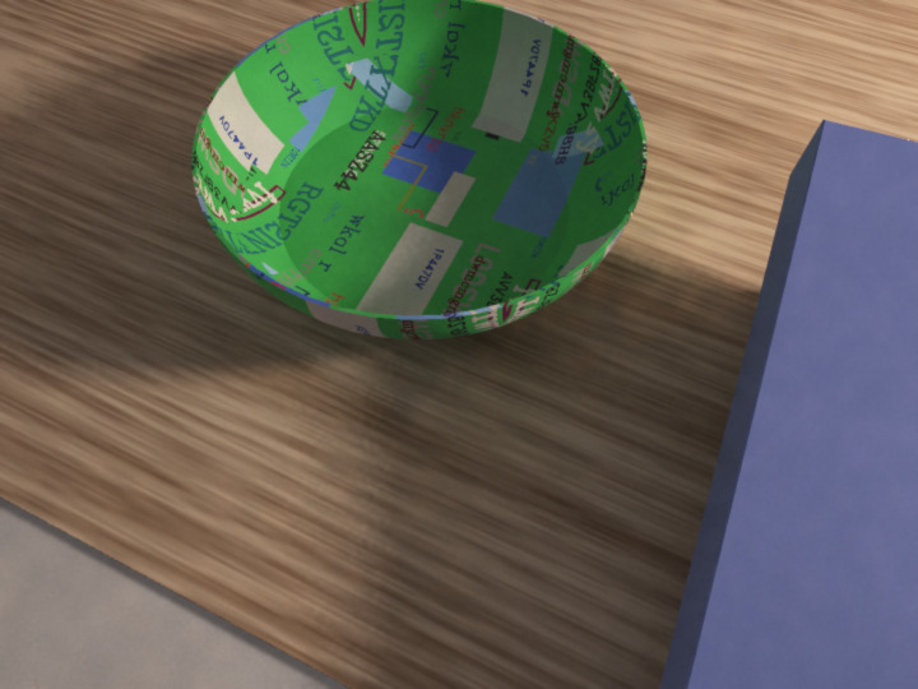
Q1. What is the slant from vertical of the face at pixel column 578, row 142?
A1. around 43 degrees

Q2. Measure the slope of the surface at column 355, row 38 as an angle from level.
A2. around 70 degrees

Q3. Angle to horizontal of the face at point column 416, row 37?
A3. around 65 degrees

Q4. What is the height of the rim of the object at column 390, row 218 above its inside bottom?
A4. around 3.4 centimeters

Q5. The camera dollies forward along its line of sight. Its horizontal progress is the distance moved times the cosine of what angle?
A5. around 58 degrees

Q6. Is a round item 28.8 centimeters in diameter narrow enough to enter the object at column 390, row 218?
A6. no

